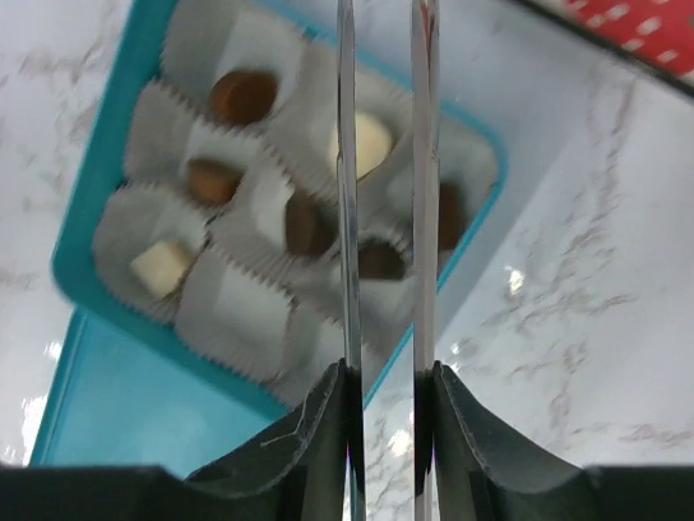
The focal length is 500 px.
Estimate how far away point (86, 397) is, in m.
0.356
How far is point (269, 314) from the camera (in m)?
0.293
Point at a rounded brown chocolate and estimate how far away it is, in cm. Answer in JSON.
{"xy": [241, 98], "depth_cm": 25.4}
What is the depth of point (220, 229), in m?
0.277
